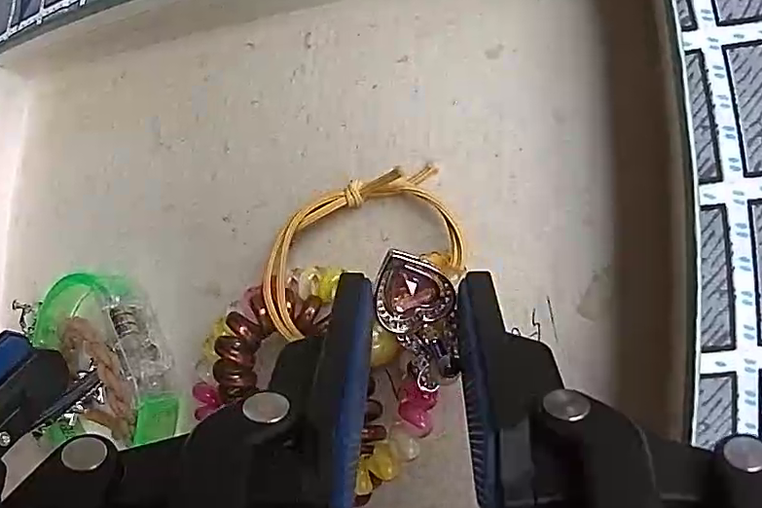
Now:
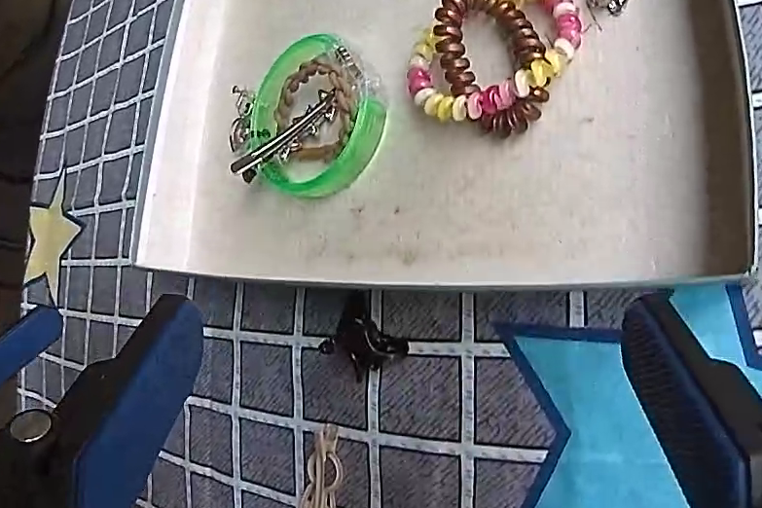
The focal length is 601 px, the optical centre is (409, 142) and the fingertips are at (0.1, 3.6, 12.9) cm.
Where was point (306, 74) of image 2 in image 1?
[73, 336]
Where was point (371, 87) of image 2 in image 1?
[156, 375]
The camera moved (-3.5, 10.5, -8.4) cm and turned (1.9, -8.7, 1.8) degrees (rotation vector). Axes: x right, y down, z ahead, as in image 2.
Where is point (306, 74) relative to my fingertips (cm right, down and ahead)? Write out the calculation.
Match in image 1: (73, 336)
Lens distortion: too large to triangulate
Estimated depth ≈ 27.0 cm
Right of the camera = (x − centre x) × depth / focal length = (306 − 409) × 27.0 / 601 = -4.6 cm
Down from the camera = (y − centre y) × depth / focal length = (74 − 142) × 27.0 / 601 = -3.1 cm
Offset = (right, down, depth) − fingertips = (-4.6, -3.1, 27.0) − (0.1, 3.6, 12.9) = (-4.7, -6.7, 14.1) cm
If I closed now, would that point be between the fingertips? no
